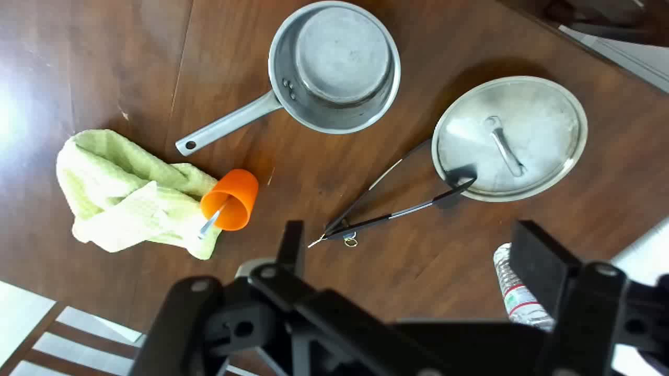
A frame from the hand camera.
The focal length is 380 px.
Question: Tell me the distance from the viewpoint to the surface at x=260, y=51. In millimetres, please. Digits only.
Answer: 525

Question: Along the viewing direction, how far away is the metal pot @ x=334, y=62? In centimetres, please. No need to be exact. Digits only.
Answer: 51

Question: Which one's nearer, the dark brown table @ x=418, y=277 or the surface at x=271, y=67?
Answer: surface at x=271, y=67

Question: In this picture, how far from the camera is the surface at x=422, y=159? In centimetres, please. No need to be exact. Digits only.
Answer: 58

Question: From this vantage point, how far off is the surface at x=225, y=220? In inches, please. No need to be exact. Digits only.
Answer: 24

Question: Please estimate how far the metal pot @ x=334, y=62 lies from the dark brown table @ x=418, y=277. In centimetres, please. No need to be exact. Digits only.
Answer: 43

